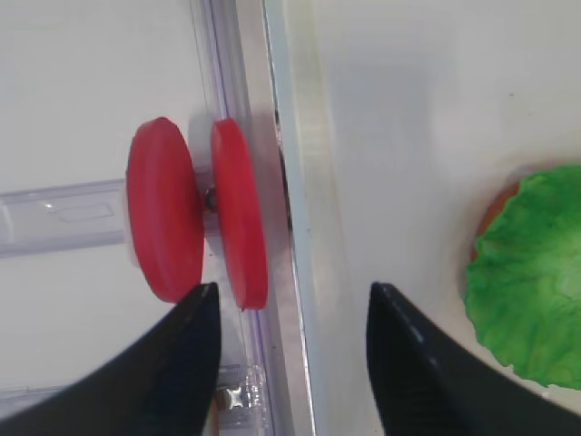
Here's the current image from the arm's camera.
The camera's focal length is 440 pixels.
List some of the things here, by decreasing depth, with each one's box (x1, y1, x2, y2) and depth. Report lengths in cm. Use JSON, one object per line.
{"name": "clear plastic bin", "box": [266, 0, 581, 434], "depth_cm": 23.2}
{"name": "clear plastic bin", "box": [0, 0, 288, 435], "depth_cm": 23.0}
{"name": "brown bun", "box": [471, 183, 519, 261], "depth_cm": 23.0}
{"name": "green lettuce leaf", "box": [465, 165, 581, 389], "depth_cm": 22.6}

